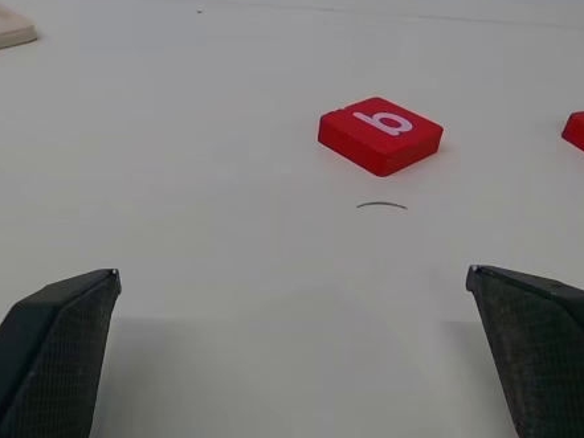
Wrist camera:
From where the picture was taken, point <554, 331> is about 3.1 inches away.
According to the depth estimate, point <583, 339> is 2.8 inches from the camera.
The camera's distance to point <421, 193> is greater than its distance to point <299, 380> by 2.4 inches.
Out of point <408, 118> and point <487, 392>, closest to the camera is point <487, 392>.
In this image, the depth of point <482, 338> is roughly 4.5 inches.
